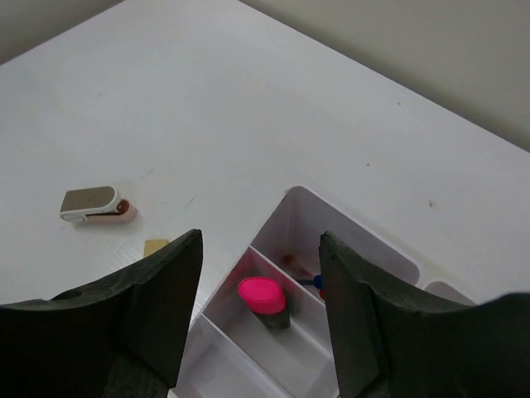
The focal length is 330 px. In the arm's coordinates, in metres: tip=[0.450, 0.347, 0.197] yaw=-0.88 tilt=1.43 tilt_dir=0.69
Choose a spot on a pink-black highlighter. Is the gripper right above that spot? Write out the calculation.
Pink-black highlighter: pixel (262, 294)
Where the gripper would land: (262, 278)
Error right in the picture ≈ 0.000 m
Error up in the picture ≈ -0.009 m
Picture right, in the arm's axes = (cos(yaw), sin(yaw)) = (cos(-0.88), sin(-0.88)) = (0.637, -0.771)
Picture up, in the arm's axes = (-sin(yaw), cos(yaw)) = (0.771, 0.637)
Move = error right × picture right + error up × picture up = 0.000 × (0.637, -0.771) + (-0.009) × (0.771, 0.637) = (-0.007, -0.006) m
New position = tip + move = (0.450, 0.347) + (-0.007, -0.006) = (0.443, 0.341) m
Distance to move = √((-0.007)² + (-0.006)²) = 0.009 m
Lined up (within 0.02 m)? 0.009 < 0.02, so yes
